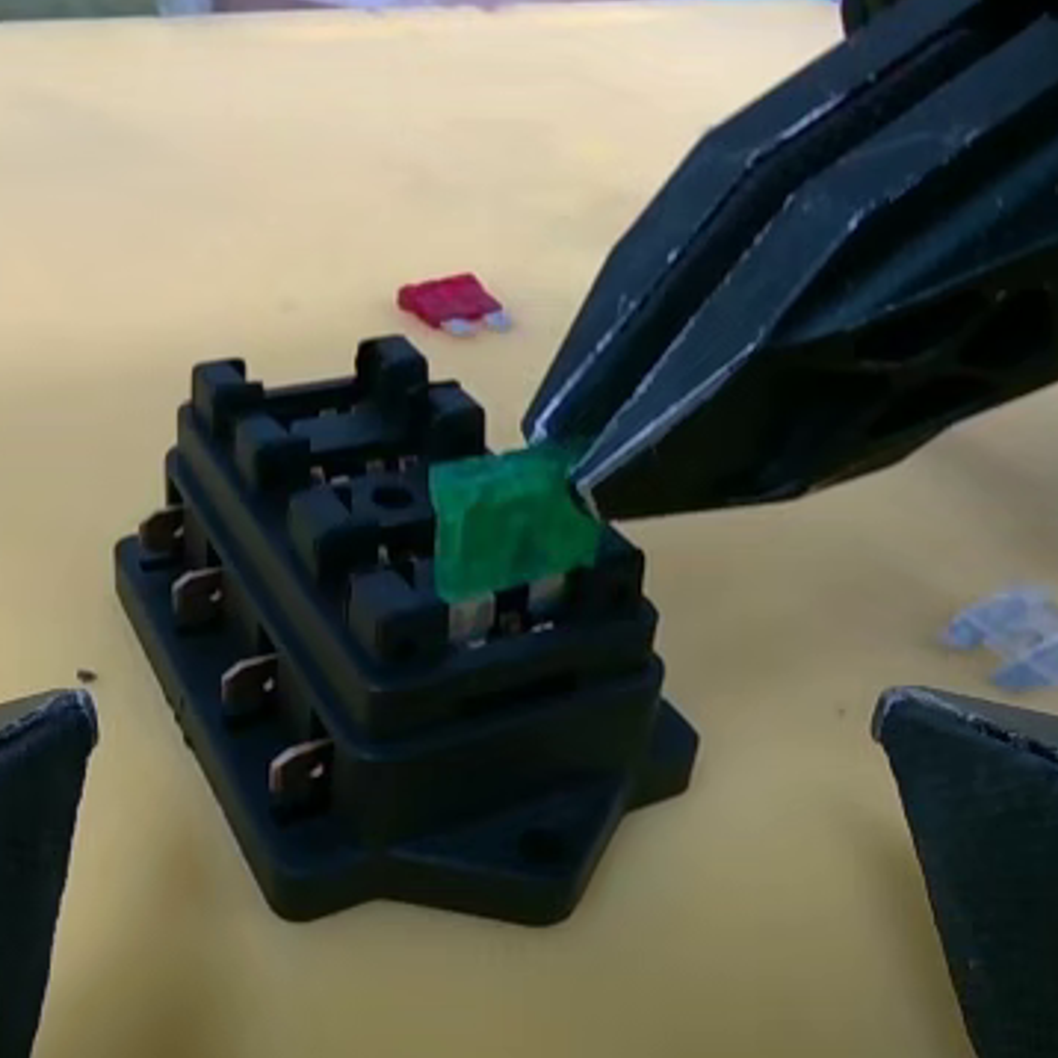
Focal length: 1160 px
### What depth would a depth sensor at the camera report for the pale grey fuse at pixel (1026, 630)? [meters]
Around 0.166 m

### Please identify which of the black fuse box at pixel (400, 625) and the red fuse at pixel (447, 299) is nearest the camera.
The black fuse box

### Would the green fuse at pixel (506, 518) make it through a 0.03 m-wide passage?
Yes

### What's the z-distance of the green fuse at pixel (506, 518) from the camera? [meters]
Around 0.105 m

